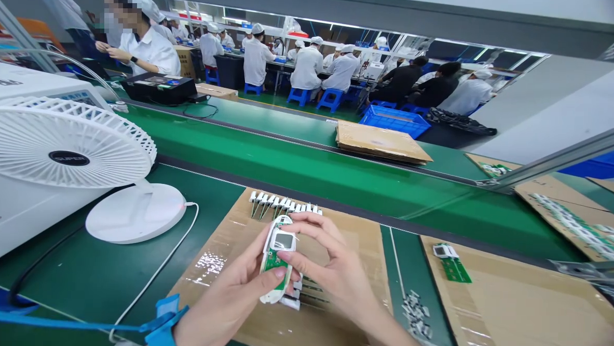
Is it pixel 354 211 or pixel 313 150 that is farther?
pixel 313 150

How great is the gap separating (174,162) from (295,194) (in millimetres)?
398

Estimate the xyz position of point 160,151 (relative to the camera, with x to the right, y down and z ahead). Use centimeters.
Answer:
(-50.2, -9.9, 47.6)

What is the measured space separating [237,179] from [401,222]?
0.478 meters

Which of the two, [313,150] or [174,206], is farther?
[313,150]

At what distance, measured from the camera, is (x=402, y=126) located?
1852 mm

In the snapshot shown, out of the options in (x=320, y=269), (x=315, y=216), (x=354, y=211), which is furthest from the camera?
(x=354, y=211)

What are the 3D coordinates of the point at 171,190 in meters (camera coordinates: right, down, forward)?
(-0.325, 0.058, 0.343)

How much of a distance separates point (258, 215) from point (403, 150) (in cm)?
66.9

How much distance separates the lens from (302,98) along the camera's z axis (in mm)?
3129

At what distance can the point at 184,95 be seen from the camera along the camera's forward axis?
74.5 centimetres

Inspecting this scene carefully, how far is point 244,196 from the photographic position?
0.404 m

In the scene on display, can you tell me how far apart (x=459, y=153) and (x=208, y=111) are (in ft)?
4.879

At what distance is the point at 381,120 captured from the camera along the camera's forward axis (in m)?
1.798

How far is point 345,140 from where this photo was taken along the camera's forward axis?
2.276 ft

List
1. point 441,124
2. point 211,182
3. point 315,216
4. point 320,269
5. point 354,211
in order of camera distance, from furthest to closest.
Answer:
point 441,124, point 354,211, point 211,182, point 315,216, point 320,269

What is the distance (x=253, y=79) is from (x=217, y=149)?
11.724 feet

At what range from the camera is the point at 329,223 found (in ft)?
0.735

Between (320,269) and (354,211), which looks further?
(354,211)

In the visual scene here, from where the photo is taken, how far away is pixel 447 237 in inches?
19.07

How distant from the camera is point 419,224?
50.9 centimetres

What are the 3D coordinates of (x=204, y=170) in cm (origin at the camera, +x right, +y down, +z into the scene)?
(-30.8, -0.9, 44.3)

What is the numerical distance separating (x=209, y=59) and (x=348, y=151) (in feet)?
14.465
